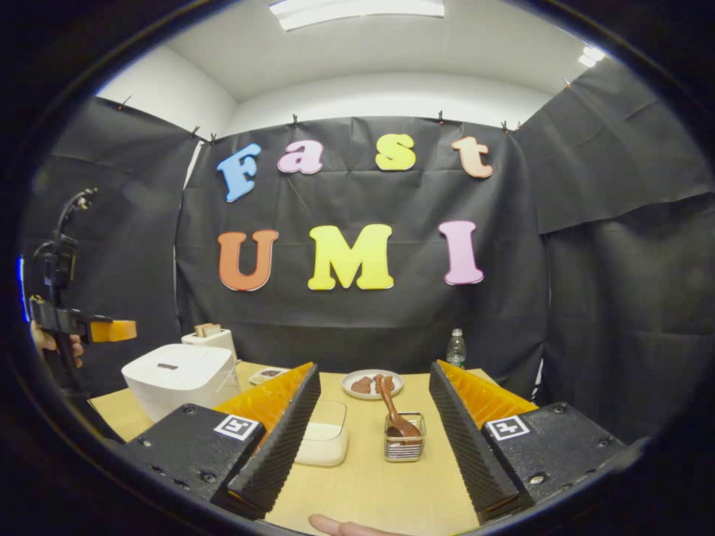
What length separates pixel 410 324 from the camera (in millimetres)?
892

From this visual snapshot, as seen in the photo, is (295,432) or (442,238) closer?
(295,432)

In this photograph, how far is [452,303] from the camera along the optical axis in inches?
34.63

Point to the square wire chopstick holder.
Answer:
[404, 444]

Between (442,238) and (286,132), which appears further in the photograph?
(286,132)

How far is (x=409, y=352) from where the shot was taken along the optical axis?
88.1 cm

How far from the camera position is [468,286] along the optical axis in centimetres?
87.8

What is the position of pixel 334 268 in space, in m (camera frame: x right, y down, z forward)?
(-0.096, 0.002, 0.967)

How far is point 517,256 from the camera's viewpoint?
0.848m

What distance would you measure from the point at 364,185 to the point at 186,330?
3.824ft

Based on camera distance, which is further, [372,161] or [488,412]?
[372,161]

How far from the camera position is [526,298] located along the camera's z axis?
823 mm

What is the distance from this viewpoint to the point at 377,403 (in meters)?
0.563

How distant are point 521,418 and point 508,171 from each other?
1197mm

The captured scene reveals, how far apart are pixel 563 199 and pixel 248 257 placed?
1389mm

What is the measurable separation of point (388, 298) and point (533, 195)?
0.889 metres

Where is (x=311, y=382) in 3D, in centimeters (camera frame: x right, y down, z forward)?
(-2.9, 7.8, 12.8)

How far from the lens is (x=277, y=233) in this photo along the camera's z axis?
39.19 inches
